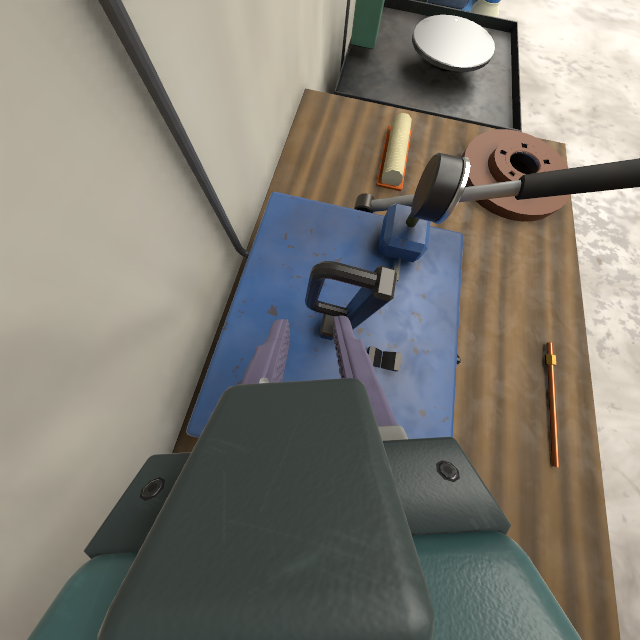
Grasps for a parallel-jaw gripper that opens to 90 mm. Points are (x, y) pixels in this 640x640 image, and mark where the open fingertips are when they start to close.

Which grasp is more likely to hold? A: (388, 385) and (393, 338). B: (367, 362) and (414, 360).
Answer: A

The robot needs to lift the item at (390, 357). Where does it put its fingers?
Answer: [[389, 382], [395, 341]]

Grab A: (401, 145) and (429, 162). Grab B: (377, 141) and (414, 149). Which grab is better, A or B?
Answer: B

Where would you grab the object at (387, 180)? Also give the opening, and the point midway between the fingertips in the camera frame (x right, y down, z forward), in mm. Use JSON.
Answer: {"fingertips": [[381, 148], [408, 162]], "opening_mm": 69, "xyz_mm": [167, -367, 504]}

